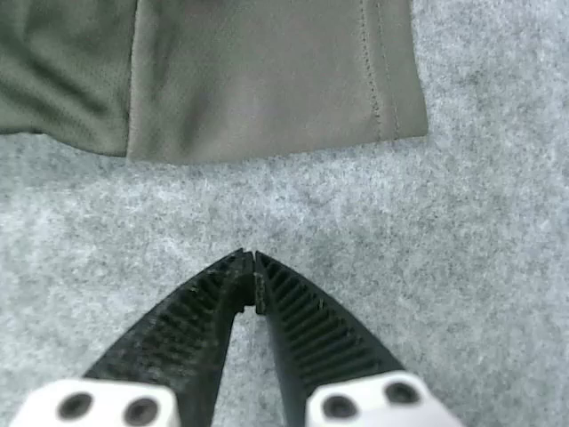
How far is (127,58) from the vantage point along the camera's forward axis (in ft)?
0.45

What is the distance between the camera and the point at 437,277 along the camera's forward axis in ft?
0.46

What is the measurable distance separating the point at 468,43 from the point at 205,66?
96 mm

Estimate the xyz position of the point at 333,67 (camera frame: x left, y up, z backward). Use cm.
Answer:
(-1.9, 5.0, -14.3)

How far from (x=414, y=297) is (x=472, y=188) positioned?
44 millimetres

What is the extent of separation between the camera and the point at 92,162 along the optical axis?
0.446 ft

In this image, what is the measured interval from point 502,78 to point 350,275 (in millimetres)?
91

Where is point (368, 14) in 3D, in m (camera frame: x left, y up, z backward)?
(-0.032, 0.069, -0.145)

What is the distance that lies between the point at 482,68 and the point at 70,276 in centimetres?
16.1

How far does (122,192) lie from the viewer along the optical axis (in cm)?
13.6

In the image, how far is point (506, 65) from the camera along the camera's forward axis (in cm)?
14.8

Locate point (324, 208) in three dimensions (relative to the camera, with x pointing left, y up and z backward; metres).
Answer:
(-0.016, 0.000, -0.140)

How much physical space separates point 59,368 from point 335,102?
12.8 centimetres

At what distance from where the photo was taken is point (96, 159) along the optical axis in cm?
13.6

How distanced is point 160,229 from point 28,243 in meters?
0.04

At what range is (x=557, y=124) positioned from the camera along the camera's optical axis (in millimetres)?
148

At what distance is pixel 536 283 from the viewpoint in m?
0.14

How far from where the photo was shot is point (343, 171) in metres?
0.14
